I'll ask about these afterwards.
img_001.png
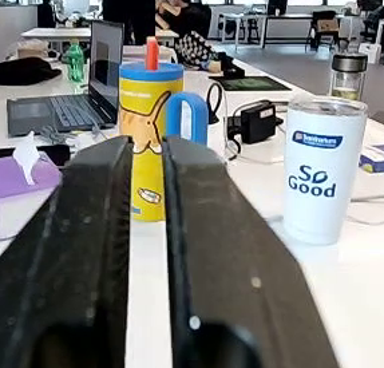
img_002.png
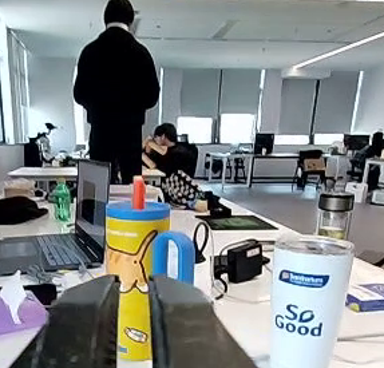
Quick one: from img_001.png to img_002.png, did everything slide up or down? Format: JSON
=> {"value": "down"}
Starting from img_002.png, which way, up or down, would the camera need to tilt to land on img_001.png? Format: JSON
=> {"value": "down"}
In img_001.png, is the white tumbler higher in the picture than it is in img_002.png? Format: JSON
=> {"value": "yes"}
